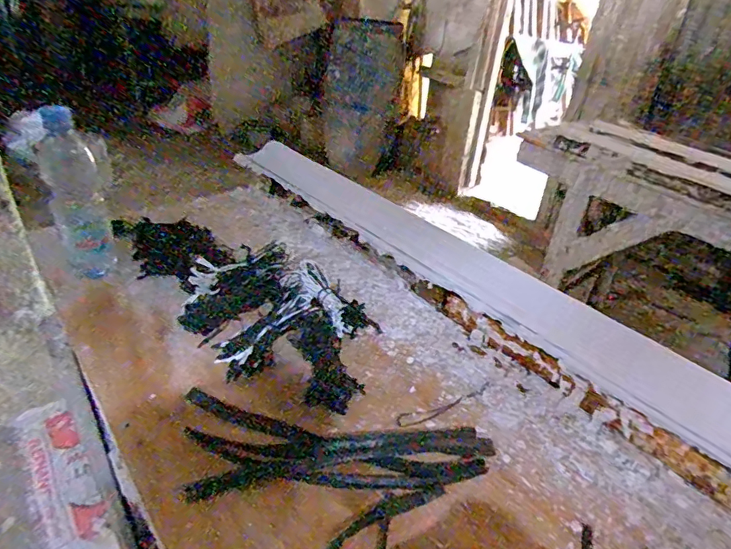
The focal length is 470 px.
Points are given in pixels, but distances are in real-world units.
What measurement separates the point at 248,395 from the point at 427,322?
269 mm

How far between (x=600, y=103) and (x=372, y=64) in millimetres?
1255

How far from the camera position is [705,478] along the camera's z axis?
0.47 m

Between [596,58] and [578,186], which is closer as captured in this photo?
[578,186]

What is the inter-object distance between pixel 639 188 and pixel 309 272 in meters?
1.01

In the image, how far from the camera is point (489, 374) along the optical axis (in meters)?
0.59

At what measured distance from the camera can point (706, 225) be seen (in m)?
1.15

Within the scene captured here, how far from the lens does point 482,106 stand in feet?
8.48

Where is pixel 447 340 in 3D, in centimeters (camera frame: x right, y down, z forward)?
(11.2, 9.0, 64.5)

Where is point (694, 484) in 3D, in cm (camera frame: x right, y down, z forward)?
(33.7, 21.5, 48.3)

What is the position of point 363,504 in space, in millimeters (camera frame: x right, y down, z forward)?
(-2, 214, 441)

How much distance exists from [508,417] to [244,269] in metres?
0.39

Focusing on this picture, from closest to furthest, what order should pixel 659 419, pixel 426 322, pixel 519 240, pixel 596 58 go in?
pixel 659 419
pixel 426 322
pixel 596 58
pixel 519 240

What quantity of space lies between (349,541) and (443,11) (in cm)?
266.5

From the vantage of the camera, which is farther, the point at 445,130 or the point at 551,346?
the point at 445,130

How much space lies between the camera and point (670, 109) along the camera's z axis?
1.86 metres

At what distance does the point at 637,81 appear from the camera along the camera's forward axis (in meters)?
1.78

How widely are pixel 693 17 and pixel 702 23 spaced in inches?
1.53

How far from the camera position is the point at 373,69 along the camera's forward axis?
8.750 ft

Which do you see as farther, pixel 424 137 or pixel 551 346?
pixel 424 137

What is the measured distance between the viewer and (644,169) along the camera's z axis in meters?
1.24

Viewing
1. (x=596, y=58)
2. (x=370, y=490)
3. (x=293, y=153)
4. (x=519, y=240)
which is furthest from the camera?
(x=519, y=240)

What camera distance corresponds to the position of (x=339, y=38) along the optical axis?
2.51m
